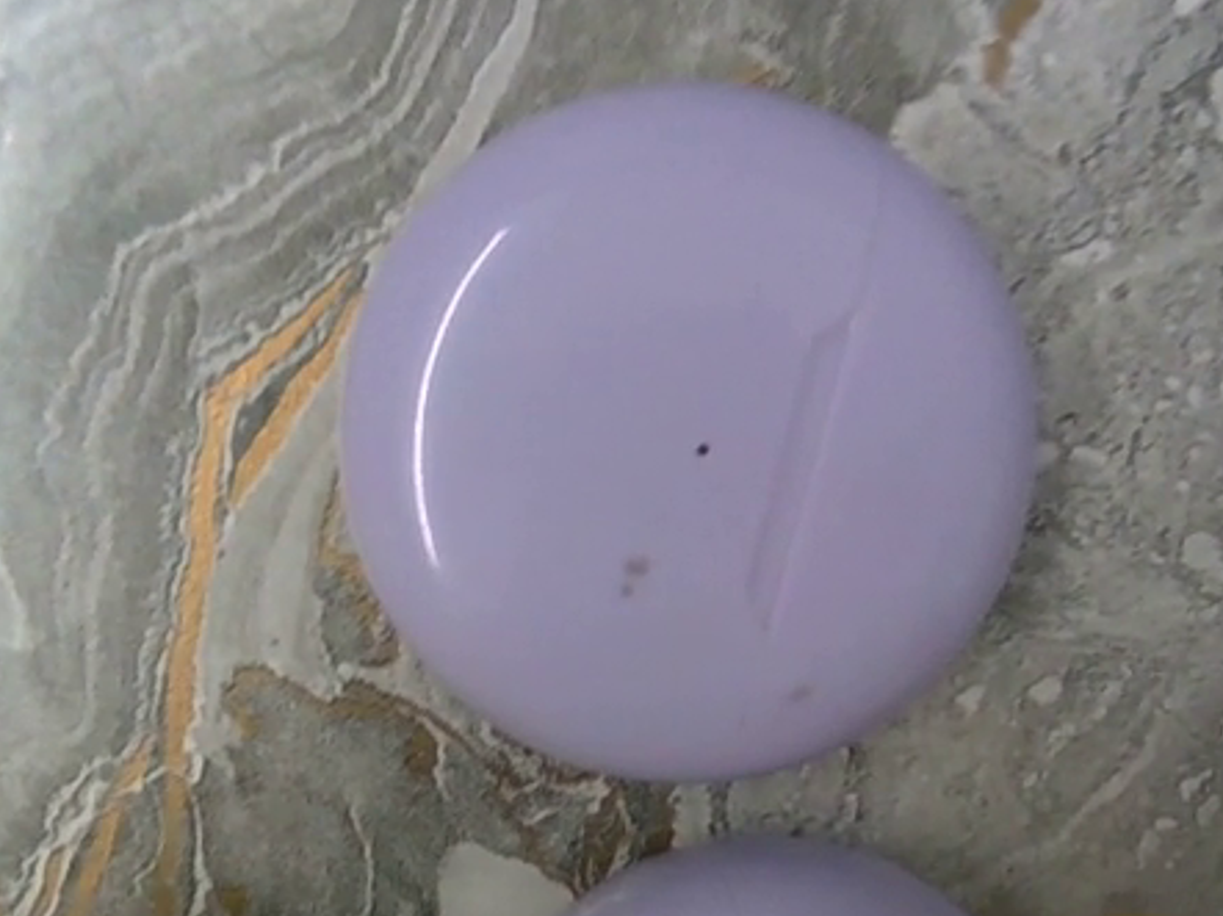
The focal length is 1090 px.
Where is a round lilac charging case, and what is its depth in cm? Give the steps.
Position in the image: (690, 430)
Endpoints: (687, 87), (687, 779)
Span in pixels = 779 - 87 = 692 px
Actual span: about 4.7 cm
Distance = focal length * actual span / span in pixels = 1090 * 4.7 / 692 = 7.4 cm
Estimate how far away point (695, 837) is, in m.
0.095
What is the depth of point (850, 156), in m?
0.070
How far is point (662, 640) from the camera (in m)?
0.072
